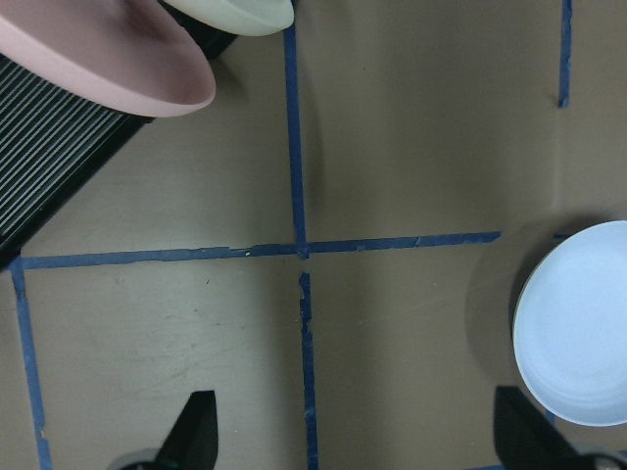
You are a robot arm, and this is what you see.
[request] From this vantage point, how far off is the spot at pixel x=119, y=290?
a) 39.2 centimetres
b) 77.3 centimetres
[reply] a
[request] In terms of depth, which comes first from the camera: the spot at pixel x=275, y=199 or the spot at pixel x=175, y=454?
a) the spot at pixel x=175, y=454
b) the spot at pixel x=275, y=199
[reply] a
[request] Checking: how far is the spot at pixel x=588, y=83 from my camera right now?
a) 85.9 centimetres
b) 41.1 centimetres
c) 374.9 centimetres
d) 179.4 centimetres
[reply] b
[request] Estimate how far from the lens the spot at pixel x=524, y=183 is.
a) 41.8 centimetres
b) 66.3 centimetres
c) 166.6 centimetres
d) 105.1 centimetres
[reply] a
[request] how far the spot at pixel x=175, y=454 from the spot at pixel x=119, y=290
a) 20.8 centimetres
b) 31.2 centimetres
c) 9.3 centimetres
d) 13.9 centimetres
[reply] b
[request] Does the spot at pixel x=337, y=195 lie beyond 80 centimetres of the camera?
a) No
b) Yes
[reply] a
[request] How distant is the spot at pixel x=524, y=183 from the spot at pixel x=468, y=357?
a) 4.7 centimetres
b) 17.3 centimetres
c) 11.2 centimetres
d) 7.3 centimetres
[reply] b
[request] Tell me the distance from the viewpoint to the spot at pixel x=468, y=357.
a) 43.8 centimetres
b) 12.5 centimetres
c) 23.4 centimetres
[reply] a
